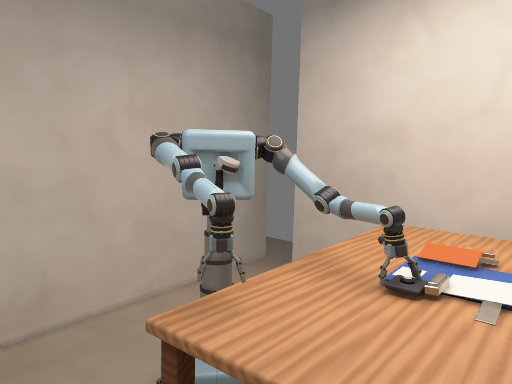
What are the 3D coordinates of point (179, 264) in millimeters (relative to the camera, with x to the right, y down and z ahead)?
(-660, 625, 3244)

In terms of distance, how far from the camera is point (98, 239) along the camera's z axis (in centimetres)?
263.3

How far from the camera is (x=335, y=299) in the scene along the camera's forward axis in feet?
3.876

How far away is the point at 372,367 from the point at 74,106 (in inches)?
91.88

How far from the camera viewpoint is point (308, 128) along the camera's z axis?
312.3cm

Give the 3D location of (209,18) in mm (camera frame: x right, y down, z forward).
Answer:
(-402, -1500, 3254)

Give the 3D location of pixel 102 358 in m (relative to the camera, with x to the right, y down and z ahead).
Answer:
(-0.869, 0.942, 2.130)

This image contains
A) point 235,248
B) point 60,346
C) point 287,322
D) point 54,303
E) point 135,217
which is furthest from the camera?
point 235,248

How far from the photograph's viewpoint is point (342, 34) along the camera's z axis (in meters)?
2.881

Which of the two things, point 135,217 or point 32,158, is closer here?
point 32,158

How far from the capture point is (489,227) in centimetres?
237.3

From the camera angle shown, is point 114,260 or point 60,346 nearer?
point 60,346

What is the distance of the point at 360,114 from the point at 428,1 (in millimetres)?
840

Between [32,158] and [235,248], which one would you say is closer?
[32,158]

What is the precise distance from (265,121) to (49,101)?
2200 millimetres

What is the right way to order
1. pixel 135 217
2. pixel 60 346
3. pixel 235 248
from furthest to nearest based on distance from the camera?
pixel 235 248
pixel 135 217
pixel 60 346

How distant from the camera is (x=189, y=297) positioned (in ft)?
9.934

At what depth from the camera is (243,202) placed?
3.848m

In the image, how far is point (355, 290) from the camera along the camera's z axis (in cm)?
126.3

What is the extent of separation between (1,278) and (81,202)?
2.054 ft

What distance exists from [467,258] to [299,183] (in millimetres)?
752

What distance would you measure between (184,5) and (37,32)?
122.3 centimetres

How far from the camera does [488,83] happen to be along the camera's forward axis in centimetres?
232.1
